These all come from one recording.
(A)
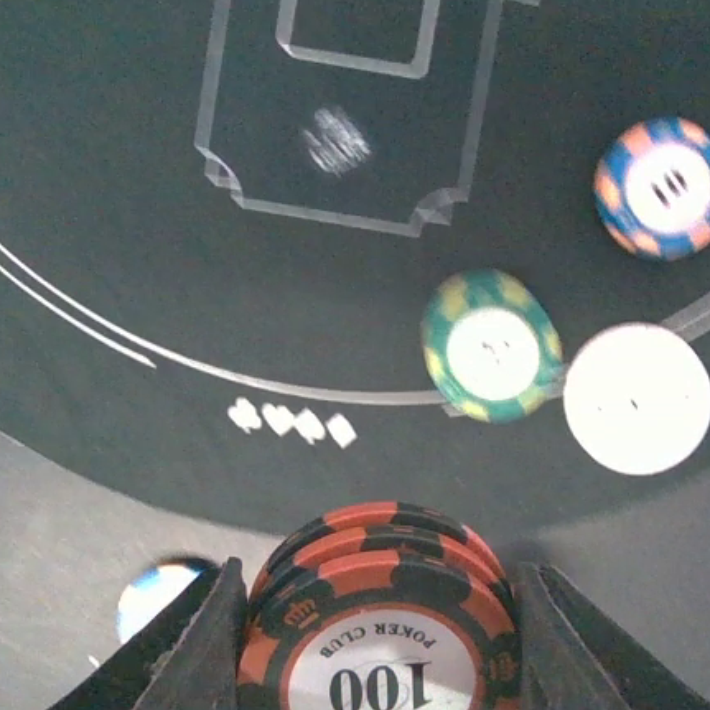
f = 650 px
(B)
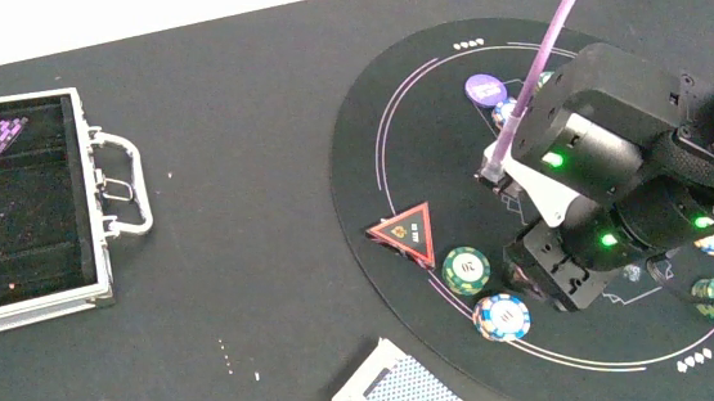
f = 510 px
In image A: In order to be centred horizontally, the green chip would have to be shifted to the left.
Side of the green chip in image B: right.
